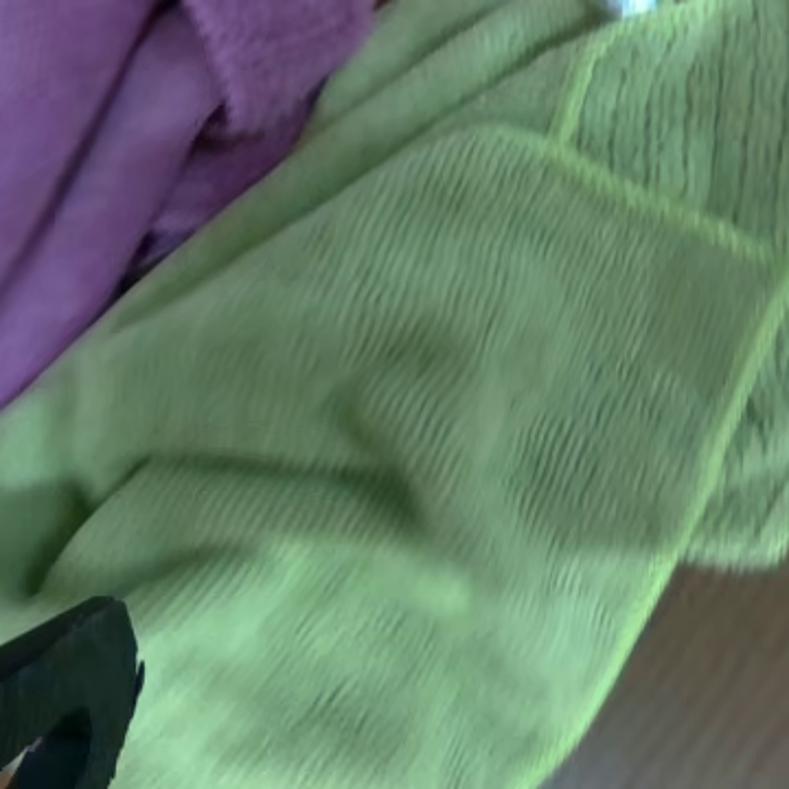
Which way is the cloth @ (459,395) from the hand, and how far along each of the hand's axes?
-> 0.2 cm left, 1.5 cm up and 5.0 cm forward.
